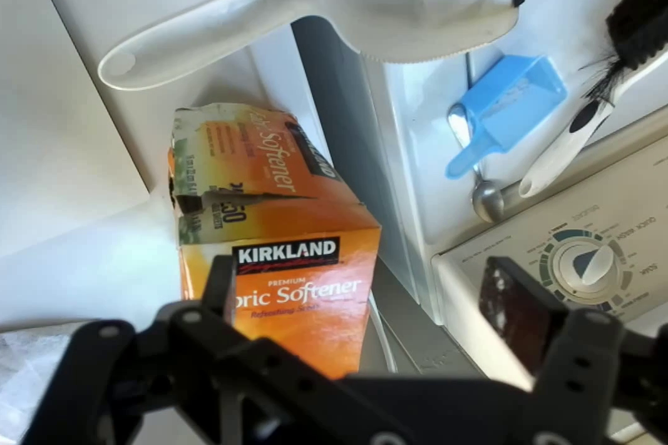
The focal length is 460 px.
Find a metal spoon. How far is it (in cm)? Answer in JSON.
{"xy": [485, 196], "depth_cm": 50.7}
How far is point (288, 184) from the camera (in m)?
0.257
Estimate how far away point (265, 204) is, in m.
0.242
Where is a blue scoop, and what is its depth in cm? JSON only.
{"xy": [519, 92], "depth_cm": 43.9}
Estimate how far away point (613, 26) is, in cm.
43.3
